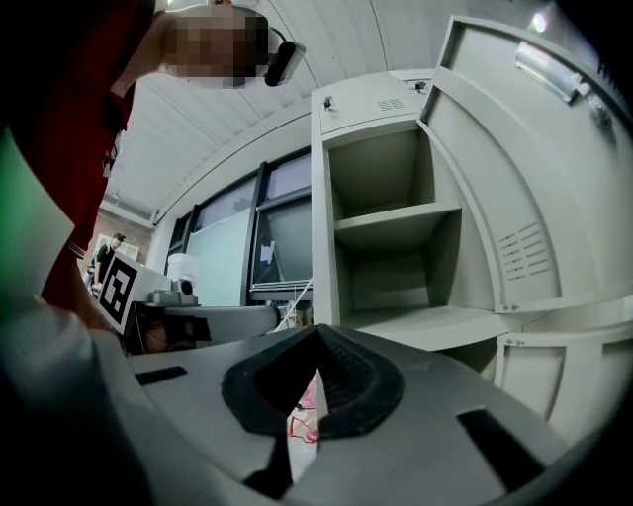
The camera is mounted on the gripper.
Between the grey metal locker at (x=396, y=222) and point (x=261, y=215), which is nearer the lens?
The grey metal locker at (x=396, y=222).

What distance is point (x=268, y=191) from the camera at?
1635 mm.

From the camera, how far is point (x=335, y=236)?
340 mm.

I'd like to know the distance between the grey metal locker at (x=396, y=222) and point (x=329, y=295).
200 mm.

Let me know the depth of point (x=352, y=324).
261 mm.

